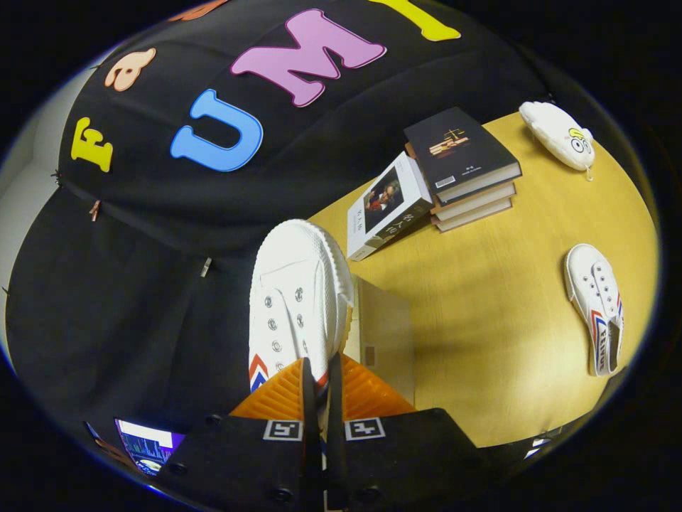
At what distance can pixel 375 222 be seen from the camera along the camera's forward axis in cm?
52.3

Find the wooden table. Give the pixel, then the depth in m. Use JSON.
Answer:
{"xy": [488, 321], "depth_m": 0.325}

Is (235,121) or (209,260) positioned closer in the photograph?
(235,121)

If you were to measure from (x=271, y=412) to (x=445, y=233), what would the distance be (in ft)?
1.577

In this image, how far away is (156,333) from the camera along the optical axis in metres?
0.774

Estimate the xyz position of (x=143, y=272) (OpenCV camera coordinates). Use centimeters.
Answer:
(-98.5, 8.5, 86.3)

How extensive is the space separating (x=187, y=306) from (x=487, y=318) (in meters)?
1.211

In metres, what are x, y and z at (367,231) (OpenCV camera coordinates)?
(0.063, -0.066, 0.541)

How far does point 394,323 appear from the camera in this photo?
1.196 feet

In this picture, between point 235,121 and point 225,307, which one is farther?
point 225,307

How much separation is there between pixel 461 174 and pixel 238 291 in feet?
4.051

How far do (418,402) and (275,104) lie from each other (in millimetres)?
939

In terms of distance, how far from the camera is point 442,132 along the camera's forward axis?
41.8cm

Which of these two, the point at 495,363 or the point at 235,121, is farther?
the point at 235,121

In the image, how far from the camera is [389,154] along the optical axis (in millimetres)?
725

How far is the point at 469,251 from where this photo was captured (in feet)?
1.338

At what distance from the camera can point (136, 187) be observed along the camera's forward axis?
74.1 cm

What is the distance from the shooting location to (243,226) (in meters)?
1.036
